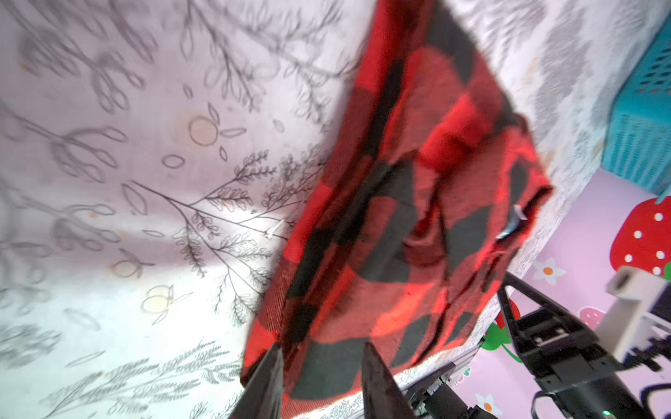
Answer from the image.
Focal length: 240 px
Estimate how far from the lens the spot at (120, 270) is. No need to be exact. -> Depth: 3 inches.
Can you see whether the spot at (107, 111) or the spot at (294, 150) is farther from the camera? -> The more distant is the spot at (294, 150).
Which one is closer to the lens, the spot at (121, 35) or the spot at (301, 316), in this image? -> The nearer one is the spot at (121, 35).
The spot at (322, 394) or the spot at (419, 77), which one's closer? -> The spot at (419, 77) is closer.
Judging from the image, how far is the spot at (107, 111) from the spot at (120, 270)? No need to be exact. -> approx 2 inches
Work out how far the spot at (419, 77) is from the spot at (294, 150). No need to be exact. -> About 2 inches apart.
